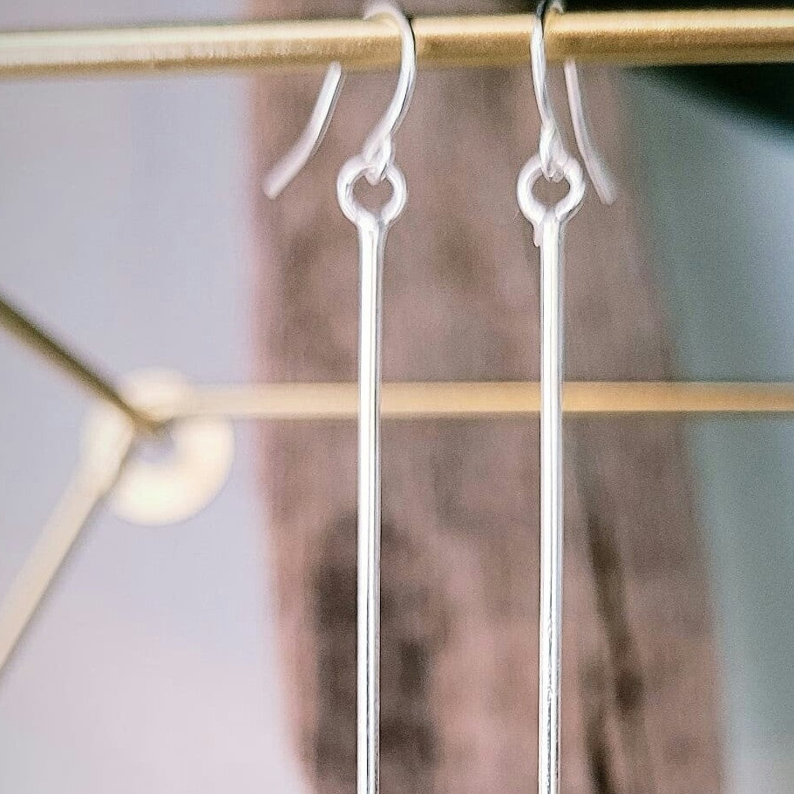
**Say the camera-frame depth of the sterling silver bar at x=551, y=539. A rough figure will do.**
Roughly 12 centimetres

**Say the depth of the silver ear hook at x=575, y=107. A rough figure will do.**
Roughly 13 centimetres

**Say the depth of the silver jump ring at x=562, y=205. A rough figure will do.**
Roughly 12 centimetres

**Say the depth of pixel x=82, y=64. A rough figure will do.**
Roughly 11 centimetres

